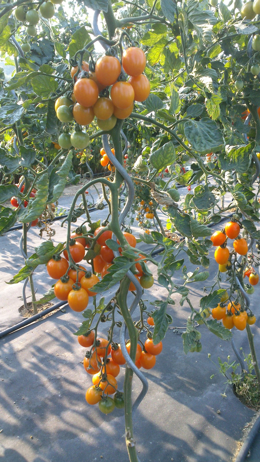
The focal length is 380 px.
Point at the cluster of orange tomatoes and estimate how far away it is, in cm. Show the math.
Pixel: (112, 368)
Opposite edges: (86, 399), (147, 338)
Size in the image = √((147 - 86)² + (399 - 338)²) = 86 px
True size ≈ 16.0 cm
Distance = focal length · true size / size in the image = 380 · 16.0 / 86 = 70.7 cm
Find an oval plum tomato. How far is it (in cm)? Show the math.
Pixel: (108, 70)
Opposite edges: (105, 86), (109, 56)
Size in the image = √((109 - 105)² + (86 - 56)²) = 30 px
True size ≈ 3.6 cm
Distance = focal length · true size / size in the image = 380 · 3.6 / 30 = 45.6 cm
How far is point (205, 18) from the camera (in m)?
0.566
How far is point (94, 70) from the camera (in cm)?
46.1
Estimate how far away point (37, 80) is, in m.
0.505
